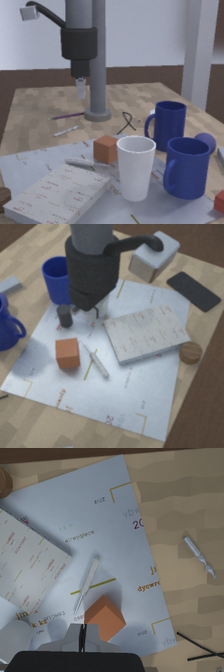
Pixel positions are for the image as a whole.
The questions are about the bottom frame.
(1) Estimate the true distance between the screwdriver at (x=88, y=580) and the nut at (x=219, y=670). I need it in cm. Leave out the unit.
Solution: 31.2
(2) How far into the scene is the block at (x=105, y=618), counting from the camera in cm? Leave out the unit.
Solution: 28.7
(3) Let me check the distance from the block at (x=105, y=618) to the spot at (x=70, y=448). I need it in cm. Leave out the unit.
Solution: 89.3
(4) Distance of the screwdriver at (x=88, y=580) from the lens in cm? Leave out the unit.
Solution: 30.7
